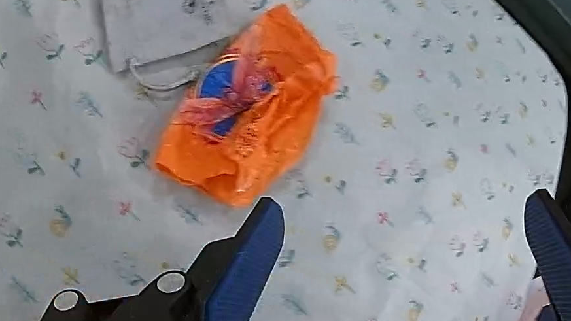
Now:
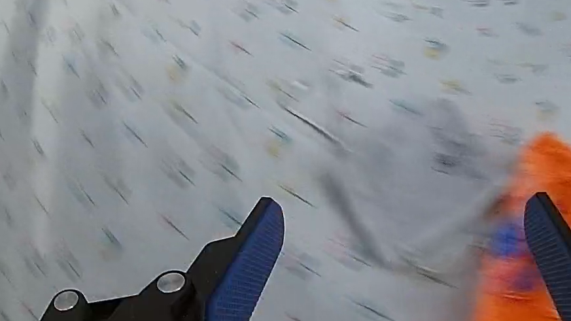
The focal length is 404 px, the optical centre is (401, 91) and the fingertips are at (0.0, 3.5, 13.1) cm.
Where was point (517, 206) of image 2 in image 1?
[238, 60]
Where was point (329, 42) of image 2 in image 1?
out of view
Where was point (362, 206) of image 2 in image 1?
[112, 18]
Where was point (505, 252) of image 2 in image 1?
[213, 93]
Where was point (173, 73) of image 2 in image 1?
out of view
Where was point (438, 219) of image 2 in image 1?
[165, 46]
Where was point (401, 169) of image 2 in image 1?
out of view
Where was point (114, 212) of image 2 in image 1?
out of view
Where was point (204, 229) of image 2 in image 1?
[1, 6]
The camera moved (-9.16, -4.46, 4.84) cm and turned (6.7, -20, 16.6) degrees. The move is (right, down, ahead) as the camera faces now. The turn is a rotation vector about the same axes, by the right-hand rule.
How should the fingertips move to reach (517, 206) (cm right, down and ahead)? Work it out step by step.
In image 1: (238, 60)
Lens distortion: too large to triangulate
Estimated depth ≈ 24.4 cm
Right of the camera ≈ 7.4 cm
Down from the camera ≈ 7.4 cm
From the fingertips = (right, down, depth) - fingertips = (7.4, 7.4, 24.4) - (0.0, 3.5, 13.1) = (7.4, 3.9, 11.3) cm
Between the fingers? no
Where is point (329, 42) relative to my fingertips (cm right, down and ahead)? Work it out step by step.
In image 1: out of view, so can't triangulate
Estimated depth ≈ 29.4 cm
Right of the camera = (x - centre x) · depth / focal length = (329 - 401) · 29.4 / 404 = -5.2 cm
Down from the camera = (y - centre y) · depth / focal length = (42 - 91) · 29.4 / 404 = -3.6 cm
From the fingertips = (right, down, depth) - fingertips = (-5.2, -3.6, 29.4) - (0.0, 3.5, 13.1) = (-5.2, -7.1, 16.3) cm
Between the fingers? no
